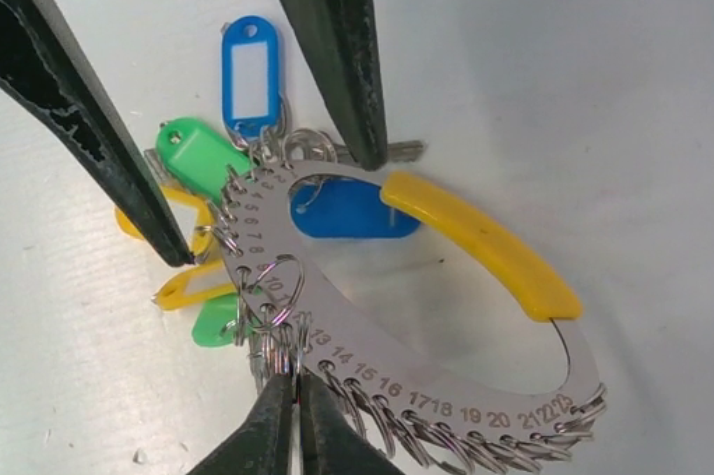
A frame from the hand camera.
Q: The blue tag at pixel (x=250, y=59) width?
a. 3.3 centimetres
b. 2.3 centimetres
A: b.
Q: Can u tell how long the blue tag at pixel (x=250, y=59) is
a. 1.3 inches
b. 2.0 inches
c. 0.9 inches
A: b.
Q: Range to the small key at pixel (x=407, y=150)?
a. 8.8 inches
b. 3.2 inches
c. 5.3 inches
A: a.
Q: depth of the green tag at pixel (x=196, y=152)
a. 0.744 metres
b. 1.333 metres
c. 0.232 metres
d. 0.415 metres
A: c.
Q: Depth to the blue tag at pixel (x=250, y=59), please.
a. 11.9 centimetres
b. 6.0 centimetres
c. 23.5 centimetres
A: c.
